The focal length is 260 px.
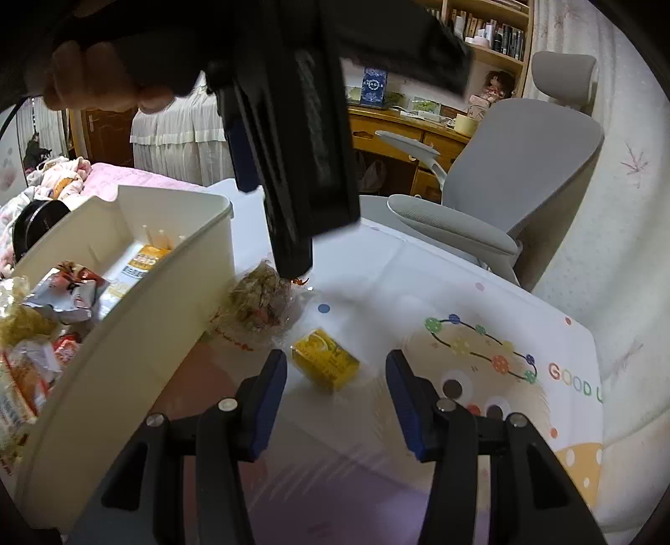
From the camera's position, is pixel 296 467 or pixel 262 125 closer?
pixel 262 125

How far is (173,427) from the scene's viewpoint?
0.07 m

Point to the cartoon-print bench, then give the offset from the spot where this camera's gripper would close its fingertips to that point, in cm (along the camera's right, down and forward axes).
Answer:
[481, 293], offset (16.2, -3.2, 12.5)

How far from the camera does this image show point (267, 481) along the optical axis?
0.394 feet

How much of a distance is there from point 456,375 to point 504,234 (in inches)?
11.40

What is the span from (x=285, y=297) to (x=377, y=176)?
1321mm

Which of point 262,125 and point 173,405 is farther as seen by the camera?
point 173,405

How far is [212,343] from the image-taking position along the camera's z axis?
184mm

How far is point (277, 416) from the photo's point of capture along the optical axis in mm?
153

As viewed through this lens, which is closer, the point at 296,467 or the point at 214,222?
the point at 296,467

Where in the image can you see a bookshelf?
(489, 29)

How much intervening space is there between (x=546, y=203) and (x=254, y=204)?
50.5cm

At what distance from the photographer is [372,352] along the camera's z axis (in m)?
0.19

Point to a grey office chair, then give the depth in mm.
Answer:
(523,159), 398 mm

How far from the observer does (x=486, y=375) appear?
183 mm

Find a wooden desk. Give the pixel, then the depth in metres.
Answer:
(402,125), 0.820 metres

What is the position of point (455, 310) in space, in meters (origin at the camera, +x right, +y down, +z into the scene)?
(0.117, 0.021, 0.232)

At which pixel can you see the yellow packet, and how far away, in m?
(325, 361), 0.165 m

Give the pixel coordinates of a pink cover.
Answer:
(113,177)

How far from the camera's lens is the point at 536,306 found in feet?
0.81

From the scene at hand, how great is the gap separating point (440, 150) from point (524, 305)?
2.601 feet

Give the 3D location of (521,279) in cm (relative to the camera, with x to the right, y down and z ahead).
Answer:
(39.3, -2.1, 44.1)

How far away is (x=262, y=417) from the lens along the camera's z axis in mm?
78
